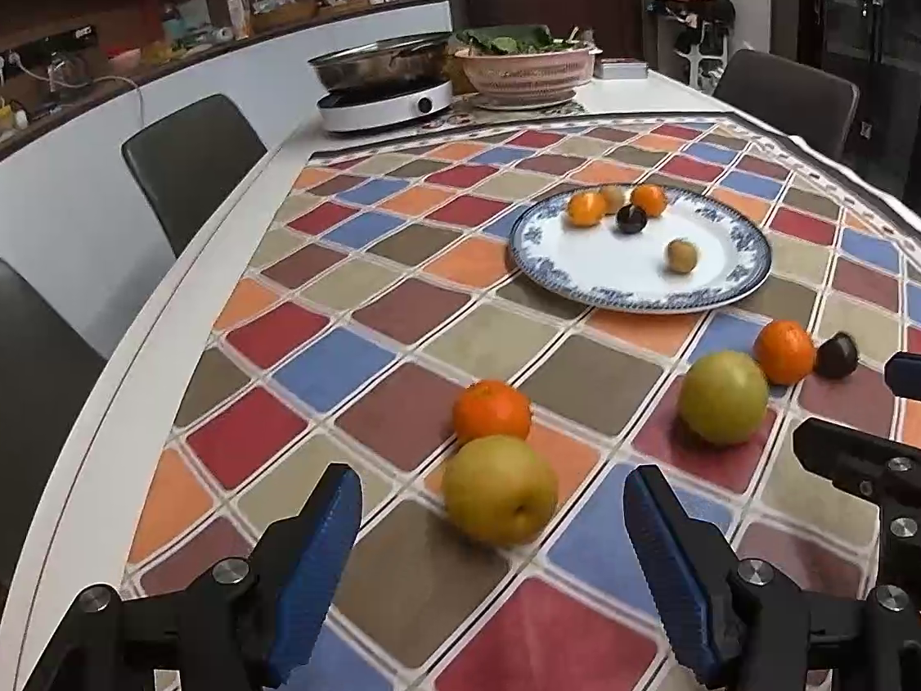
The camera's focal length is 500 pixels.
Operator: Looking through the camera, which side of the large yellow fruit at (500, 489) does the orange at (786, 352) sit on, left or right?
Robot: right
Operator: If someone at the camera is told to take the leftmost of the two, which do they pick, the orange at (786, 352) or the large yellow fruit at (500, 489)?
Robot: the large yellow fruit
